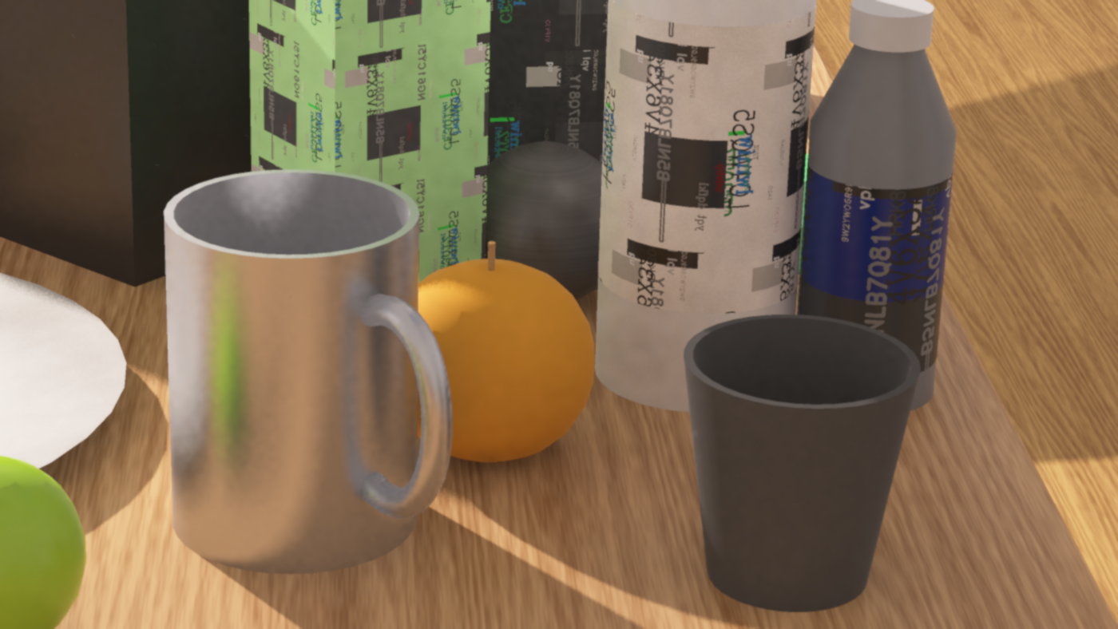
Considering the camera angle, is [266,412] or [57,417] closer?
[266,412]

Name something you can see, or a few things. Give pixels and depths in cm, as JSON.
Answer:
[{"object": "bottle", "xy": [881, 185], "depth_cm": 100.6}, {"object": "mug", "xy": [299, 371], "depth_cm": 88.3}]

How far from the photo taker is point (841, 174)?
3.314 feet

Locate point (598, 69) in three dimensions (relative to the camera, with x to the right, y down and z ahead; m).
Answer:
(0.017, -0.103, 1.170)

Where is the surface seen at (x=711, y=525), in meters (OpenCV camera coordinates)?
(0.049, 0.068, 0.900)

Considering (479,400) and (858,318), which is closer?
(479,400)

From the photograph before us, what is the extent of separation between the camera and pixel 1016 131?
12.215 ft

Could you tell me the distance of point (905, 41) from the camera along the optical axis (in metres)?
1.00

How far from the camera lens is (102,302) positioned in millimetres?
1121

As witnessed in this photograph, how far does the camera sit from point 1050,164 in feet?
11.82

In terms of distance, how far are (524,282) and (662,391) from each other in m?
0.09

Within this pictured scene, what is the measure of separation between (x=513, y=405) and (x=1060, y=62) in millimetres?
3176

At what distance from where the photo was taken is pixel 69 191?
3.763 feet

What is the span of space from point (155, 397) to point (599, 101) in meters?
0.25

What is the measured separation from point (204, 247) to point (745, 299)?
0.23 metres

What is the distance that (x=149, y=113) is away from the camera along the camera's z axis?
1.12 meters

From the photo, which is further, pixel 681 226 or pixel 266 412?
pixel 681 226

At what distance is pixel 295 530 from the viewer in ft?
2.97
